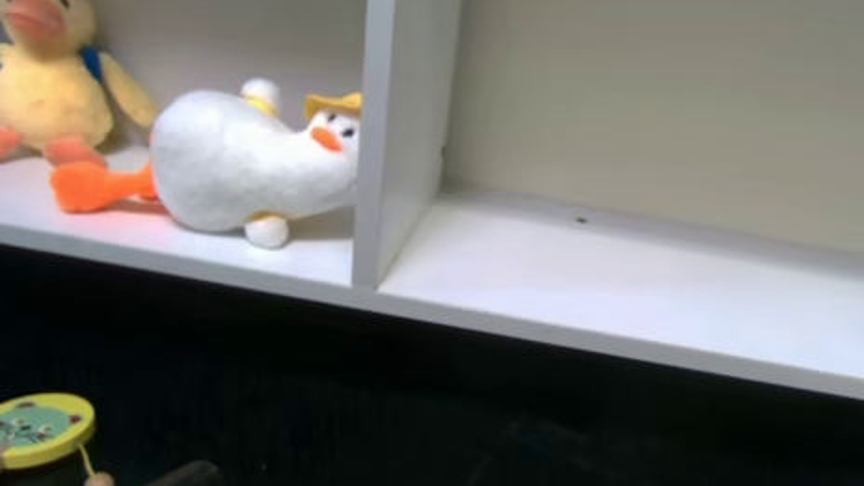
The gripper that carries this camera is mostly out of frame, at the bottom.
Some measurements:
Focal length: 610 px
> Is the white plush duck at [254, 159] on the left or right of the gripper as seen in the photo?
left
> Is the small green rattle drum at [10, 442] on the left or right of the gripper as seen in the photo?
left
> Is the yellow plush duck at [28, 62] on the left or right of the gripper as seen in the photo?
left
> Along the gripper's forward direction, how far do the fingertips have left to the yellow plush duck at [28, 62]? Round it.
about 13 inches
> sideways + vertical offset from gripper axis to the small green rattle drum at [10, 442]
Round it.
left by 9 inches, then down by 5 inches
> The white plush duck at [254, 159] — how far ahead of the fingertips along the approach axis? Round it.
about 9 inches
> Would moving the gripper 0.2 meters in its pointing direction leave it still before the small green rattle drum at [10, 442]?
no
